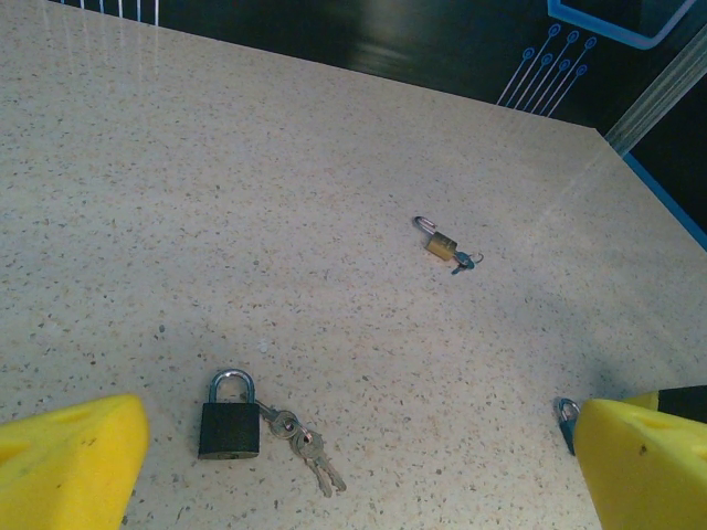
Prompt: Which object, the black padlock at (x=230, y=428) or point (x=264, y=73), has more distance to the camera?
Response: point (x=264, y=73)

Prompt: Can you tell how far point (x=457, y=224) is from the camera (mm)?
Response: Roughly 446 mm.

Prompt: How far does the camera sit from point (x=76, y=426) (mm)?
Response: Looks like 76 mm.

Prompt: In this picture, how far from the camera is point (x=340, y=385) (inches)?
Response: That's 11.3 in.

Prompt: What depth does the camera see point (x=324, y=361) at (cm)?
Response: It's roughly 29.3 cm from the lens.

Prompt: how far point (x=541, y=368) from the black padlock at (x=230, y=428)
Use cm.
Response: Somewhere around 25.7 cm.

